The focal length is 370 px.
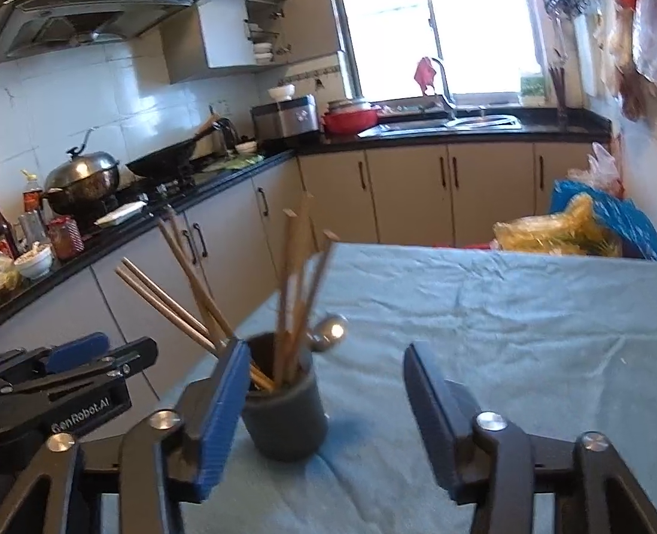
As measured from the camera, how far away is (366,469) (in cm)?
28.8

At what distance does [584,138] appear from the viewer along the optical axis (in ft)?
3.63

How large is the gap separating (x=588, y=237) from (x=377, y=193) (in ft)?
3.33

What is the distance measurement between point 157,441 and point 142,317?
110.0 cm

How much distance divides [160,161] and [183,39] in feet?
2.31

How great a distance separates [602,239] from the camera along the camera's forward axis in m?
0.77

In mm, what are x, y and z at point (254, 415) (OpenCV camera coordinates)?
(-60, 121, 278)

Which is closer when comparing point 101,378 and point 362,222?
point 101,378

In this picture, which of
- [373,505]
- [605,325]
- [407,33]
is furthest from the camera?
[407,33]

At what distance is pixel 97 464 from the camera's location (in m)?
0.06

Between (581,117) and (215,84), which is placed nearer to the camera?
(581,117)

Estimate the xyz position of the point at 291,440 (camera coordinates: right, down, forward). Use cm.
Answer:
(-3.2, 15.1, 29.4)

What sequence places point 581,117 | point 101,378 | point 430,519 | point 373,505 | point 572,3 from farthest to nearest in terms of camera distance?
1. point 581,117
2. point 572,3
3. point 373,505
4. point 430,519
5. point 101,378

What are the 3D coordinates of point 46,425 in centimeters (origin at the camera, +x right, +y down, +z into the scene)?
(-11.0, 6.4, 10.3)

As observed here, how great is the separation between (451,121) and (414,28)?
2.278 feet

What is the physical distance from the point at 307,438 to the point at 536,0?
2085 millimetres

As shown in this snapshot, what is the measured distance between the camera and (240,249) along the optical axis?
1.43m

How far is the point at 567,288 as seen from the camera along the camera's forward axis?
1.484 feet

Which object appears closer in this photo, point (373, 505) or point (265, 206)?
point (373, 505)

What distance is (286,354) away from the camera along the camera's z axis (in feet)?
0.84

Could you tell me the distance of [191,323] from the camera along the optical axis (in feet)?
0.93

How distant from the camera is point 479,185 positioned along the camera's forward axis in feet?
4.62

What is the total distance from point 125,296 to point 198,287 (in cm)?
86.0
